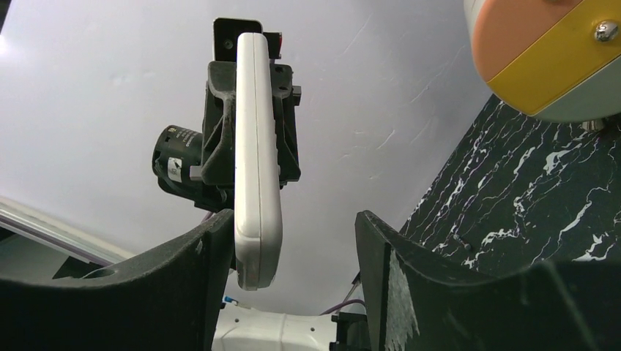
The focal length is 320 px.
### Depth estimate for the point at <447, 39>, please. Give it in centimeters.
68.4 cm

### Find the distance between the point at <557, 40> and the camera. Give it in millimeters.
352 mm

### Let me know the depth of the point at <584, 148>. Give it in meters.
0.437 m

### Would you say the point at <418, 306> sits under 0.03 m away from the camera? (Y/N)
N

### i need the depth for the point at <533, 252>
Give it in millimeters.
427 mm

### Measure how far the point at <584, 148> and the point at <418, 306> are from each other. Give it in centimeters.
52.1 cm

